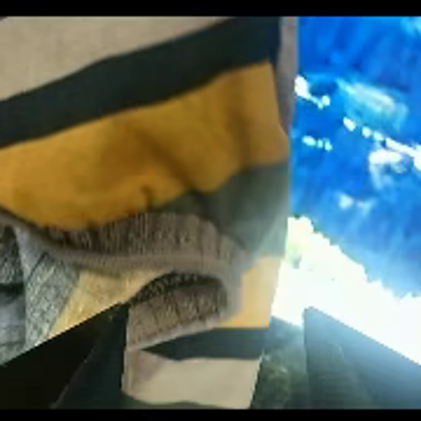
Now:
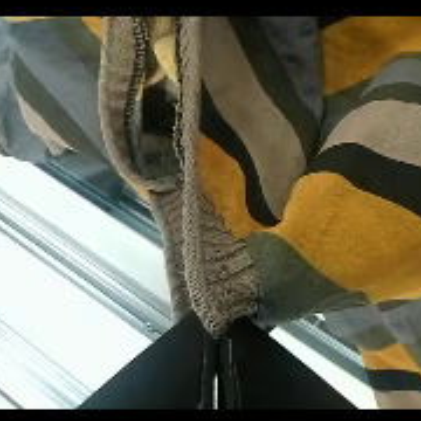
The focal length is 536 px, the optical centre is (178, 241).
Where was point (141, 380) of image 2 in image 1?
on the gripper
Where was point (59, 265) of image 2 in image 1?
out of view
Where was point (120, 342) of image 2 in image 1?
out of view
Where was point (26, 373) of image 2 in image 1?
out of view
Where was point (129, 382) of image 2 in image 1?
on the gripper
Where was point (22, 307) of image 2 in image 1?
out of view
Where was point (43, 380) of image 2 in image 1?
out of view
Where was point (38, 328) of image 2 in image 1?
out of view
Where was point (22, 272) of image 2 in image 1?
out of view
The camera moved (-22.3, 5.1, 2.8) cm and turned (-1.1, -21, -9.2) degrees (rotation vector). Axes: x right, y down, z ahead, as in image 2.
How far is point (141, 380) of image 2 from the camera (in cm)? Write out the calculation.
Same point in image 1: it moves with the camera, so can't triangulate
Estimated depth ~ 11.2 cm
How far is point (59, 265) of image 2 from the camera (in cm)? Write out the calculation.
Same point in image 1: out of view, so can't triangulate
Estimated depth ~ 44.0 cm
